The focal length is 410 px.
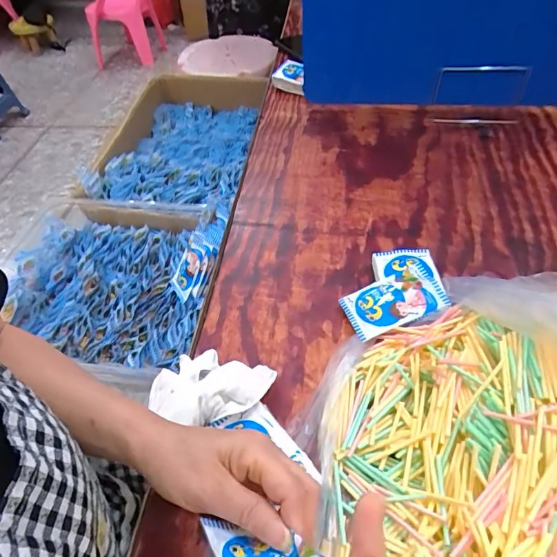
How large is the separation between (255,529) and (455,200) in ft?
1.692

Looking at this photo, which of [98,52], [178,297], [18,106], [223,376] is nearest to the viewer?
[223,376]

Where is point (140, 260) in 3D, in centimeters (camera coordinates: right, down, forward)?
(-24.4, -3.1, 73.0)

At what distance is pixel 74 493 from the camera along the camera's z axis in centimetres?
23.0

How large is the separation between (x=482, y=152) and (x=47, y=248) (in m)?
0.766

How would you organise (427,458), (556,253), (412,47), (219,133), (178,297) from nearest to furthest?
(427,458) → (556,253) → (412,47) → (178,297) → (219,133)

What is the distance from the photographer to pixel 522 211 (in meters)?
0.586

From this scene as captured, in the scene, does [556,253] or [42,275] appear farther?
[42,275]

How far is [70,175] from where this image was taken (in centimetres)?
170.1

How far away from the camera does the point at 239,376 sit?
401 millimetres

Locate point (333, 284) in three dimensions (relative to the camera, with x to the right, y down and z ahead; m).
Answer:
(0.070, 0.007, 0.518)

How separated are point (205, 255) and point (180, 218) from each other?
0.163 m

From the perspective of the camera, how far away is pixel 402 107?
0.760 meters

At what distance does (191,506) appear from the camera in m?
0.266

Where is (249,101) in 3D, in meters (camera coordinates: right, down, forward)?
(-0.074, -0.455, 1.060)

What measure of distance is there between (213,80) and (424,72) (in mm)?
622

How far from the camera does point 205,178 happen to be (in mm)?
848

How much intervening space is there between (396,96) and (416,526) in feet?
2.414

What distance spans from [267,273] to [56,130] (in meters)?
1.832

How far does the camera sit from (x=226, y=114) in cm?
113.2

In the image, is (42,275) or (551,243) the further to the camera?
(42,275)

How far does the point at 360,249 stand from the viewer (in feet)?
1.830

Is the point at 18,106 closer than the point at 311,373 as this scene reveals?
No
